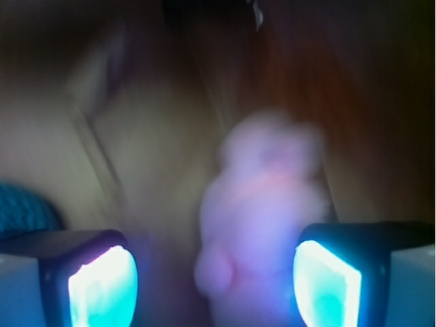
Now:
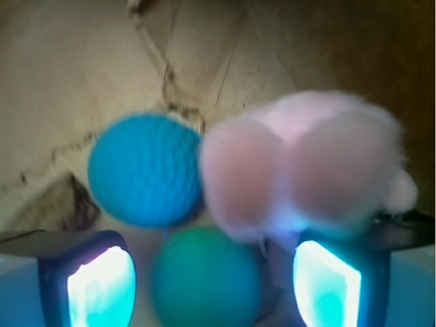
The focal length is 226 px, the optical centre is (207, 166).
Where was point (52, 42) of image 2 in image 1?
out of view
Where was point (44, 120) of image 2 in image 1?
out of view
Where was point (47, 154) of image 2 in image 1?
out of view
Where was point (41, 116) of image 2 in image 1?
out of view
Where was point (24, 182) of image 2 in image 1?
out of view
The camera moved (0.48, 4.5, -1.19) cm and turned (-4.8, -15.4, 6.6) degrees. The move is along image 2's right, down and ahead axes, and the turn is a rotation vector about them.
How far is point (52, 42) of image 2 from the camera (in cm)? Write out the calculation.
Match in image 1: out of view, so can't triangulate
Depth ≈ 10.1 cm
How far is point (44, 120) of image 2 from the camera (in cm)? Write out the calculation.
Match in image 1: out of view, so can't triangulate
Depth ≈ 9.8 cm
